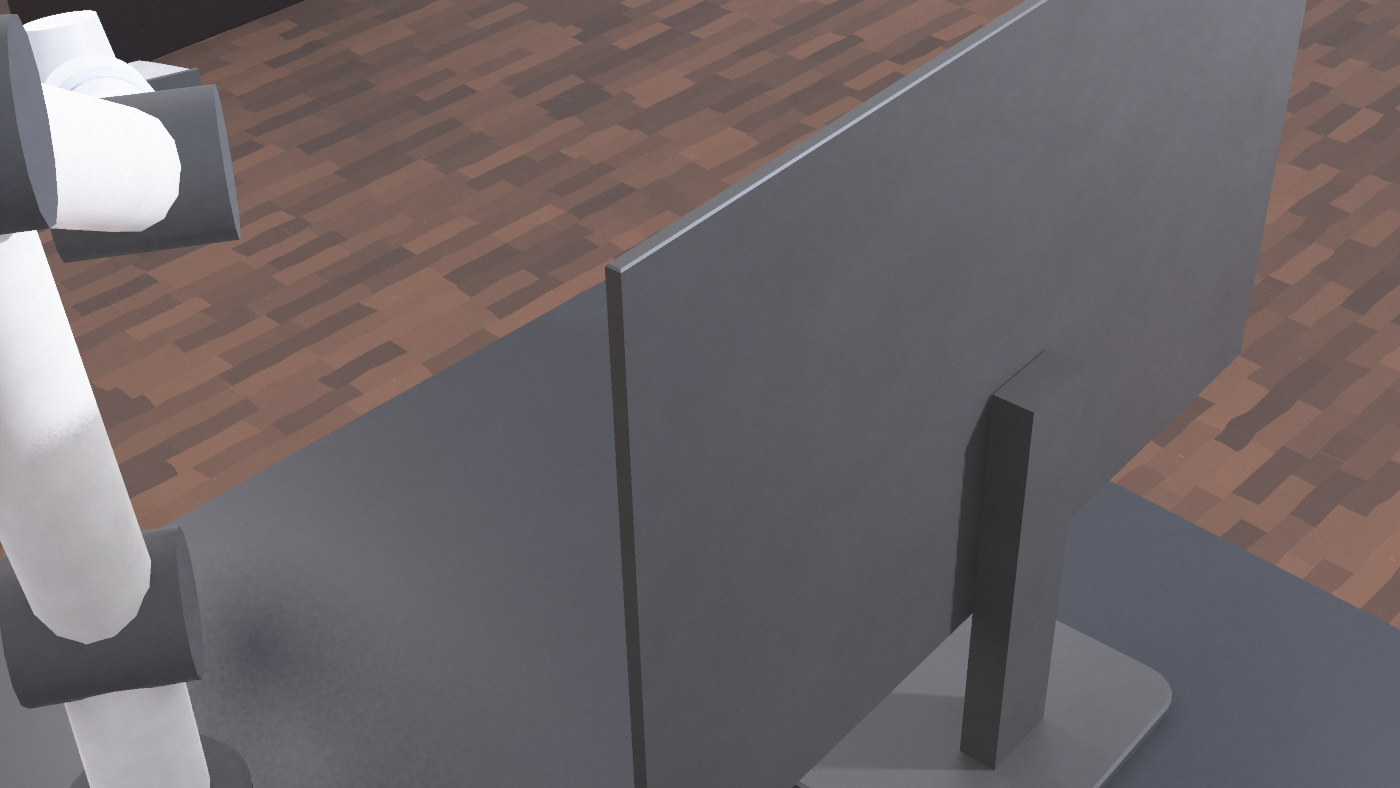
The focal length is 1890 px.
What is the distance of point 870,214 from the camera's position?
0.82 m

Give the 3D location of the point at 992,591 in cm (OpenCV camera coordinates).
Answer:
(16.4, 11.1, 105.9)

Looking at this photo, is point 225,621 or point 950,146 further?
point 225,621

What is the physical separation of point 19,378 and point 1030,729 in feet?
2.11

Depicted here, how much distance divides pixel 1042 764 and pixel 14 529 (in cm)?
60.6

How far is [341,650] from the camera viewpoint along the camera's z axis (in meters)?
1.24

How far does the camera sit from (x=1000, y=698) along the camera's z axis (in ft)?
3.60

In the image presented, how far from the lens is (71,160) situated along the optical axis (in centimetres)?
80.7

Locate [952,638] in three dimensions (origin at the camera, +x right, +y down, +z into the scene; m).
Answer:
(0.164, 0.159, 1.225)

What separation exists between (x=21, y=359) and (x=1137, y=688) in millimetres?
712

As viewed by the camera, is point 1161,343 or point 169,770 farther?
point 1161,343

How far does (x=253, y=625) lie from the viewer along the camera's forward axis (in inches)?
49.65

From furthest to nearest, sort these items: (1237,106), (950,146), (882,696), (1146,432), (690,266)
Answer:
(1146,432) → (1237,106) → (882,696) → (950,146) → (690,266)

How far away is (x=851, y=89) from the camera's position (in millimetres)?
3158

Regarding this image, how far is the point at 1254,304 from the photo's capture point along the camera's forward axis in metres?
2.62

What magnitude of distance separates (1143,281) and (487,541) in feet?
1.63

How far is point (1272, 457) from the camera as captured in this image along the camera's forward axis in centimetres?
235.3
